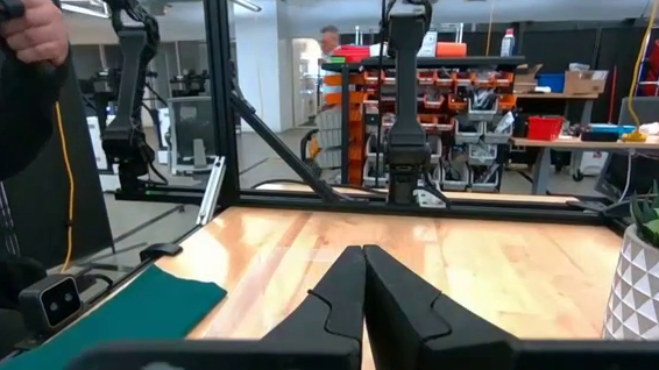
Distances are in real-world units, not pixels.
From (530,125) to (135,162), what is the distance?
221.8cm

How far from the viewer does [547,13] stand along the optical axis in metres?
4.257

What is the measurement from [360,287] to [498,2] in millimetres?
5086

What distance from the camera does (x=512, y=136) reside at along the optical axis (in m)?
2.350

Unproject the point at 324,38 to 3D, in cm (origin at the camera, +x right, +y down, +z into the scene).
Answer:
(-6.6, -175.3, 457.9)

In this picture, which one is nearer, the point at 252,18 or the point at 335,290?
the point at 335,290

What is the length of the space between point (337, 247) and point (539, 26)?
183.80 inches

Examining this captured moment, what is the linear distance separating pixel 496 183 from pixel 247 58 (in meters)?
3.680

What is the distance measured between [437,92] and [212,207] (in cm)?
192.4

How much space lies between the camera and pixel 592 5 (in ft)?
13.730

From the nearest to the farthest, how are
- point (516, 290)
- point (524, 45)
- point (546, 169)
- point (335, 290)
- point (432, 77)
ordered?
point (335, 290)
point (516, 290)
point (432, 77)
point (546, 169)
point (524, 45)

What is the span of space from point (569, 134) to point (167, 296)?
103.03 inches

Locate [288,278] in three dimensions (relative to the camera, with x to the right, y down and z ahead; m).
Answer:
(-0.056, 0.126, 0.502)

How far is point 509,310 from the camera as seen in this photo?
43.0cm

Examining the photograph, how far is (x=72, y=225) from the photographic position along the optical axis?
7.297 ft

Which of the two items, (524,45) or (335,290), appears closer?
(335,290)

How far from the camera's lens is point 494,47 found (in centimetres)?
438.3

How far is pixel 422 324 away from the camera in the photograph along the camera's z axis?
0.062 meters

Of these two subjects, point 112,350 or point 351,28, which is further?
point 351,28

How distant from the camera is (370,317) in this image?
0.086 meters

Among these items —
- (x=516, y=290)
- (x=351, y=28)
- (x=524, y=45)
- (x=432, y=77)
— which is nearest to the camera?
(x=516, y=290)

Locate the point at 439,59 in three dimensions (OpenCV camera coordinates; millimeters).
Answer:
(642, -731, 2235)

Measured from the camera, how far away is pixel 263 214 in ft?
2.480
